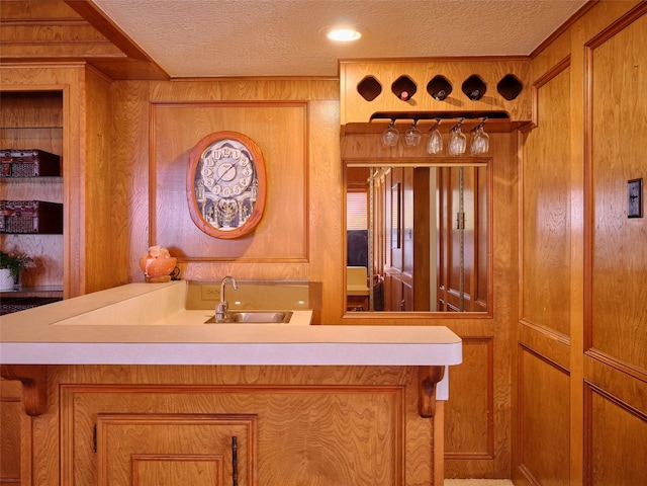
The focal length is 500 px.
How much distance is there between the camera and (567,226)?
7.09ft

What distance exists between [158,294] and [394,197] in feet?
4.66

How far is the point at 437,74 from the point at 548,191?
82 cm

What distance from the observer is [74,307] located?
6.28 feet

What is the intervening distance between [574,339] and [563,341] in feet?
0.37

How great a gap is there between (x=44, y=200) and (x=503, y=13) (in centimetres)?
258

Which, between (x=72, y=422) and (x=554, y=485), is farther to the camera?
(x=554, y=485)

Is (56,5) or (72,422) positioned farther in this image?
(56,5)

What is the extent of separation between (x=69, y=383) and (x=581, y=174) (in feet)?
6.66

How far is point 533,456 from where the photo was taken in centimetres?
254

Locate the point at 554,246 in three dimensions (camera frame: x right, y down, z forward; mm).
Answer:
(1075, 16, 2309)

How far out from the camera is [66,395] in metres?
1.54

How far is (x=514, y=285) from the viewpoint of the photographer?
282 cm

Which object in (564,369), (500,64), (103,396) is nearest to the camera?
(103,396)

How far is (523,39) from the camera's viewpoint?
236cm

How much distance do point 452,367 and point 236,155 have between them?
5.72 ft

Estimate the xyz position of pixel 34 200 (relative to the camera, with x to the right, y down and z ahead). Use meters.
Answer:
(-1.56, -0.23, 2.68)

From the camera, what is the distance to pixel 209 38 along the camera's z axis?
234 cm

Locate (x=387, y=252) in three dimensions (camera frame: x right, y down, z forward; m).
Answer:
(0.38, 0.06, 2.94)

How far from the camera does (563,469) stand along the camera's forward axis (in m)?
2.20

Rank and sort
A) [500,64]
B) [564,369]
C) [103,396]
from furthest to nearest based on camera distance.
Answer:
[500,64]
[564,369]
[103,396]

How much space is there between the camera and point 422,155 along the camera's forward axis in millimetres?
2891
